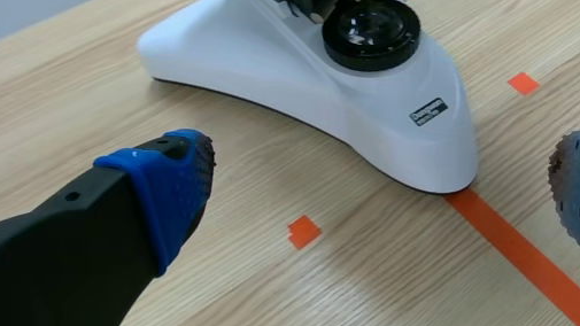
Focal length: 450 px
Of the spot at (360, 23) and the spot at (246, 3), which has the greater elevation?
The spot at (360, 23)
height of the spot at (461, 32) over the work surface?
0 millimeters
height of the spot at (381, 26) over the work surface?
87 millimeters
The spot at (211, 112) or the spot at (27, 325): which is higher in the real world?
The spot at (27, 325)
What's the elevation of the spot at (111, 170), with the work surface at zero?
206 millimeters
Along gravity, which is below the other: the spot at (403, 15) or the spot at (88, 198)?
The spot at (403, 15)
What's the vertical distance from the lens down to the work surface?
274 millimeters
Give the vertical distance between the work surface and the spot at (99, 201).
209 millimeters
